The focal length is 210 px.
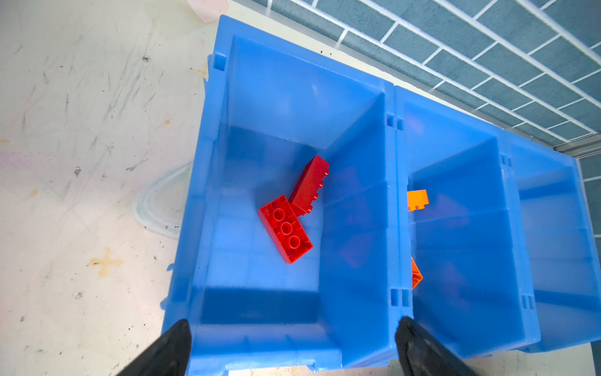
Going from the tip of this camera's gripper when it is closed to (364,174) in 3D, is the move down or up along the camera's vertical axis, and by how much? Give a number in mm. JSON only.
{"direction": "up", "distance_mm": 73}

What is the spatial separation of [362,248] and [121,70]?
303 mm

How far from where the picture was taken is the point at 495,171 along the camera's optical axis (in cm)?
22.3

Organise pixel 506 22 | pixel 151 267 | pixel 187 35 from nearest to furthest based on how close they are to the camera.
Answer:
pixel 151 267 → pixel 187 35 → pixel 506 22

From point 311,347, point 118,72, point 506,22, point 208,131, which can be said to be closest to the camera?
point 208,131

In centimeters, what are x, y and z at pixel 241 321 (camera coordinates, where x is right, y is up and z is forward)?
(-5.4, -11.6, 21.7)

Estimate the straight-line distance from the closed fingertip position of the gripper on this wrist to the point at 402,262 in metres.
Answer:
0.101

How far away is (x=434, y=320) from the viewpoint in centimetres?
25.8

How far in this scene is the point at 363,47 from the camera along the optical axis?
361 mm

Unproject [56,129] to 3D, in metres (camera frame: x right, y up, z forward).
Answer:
(-0.225, 0.064, 0.199)

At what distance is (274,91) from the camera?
195 millimetres

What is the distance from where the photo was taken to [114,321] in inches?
7.36

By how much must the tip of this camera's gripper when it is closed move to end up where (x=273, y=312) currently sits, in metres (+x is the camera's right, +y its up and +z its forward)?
(-0.022, -0.062, 0.133)

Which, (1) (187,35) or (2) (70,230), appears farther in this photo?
(1) (187,35)

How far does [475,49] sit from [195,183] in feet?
1.539

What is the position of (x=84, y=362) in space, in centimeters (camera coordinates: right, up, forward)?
(-17.6, -12.6, 17.6)

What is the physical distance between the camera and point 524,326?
18.5 cm

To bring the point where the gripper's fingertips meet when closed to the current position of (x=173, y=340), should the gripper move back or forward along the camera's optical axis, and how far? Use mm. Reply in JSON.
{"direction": "back", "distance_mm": 17}

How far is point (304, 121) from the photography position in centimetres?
23.0

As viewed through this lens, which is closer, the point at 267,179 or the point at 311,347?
the point at 311,347

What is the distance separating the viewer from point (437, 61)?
369mm

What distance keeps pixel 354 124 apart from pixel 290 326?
8.36 inches

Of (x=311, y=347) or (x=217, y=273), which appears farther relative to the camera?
(x=217, y=273)

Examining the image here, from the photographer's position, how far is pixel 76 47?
0.218 metres

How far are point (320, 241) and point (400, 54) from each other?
13.42 inches

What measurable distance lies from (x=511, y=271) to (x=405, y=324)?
0.625 feet

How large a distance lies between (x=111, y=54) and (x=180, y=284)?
0.261 m
